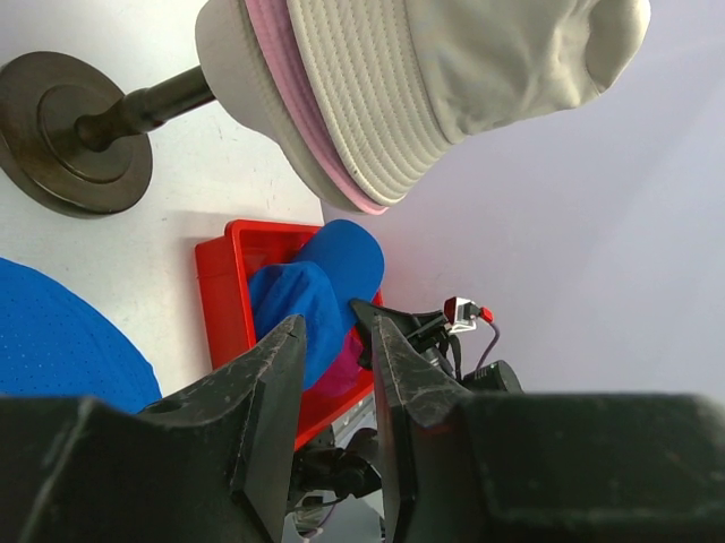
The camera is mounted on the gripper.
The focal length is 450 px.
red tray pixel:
x=224, y=300
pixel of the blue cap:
x=323, y=283
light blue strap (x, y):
Can't see any light blue strap
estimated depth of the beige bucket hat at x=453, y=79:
9in
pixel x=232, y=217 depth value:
25in
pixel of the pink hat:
x=297, y=108
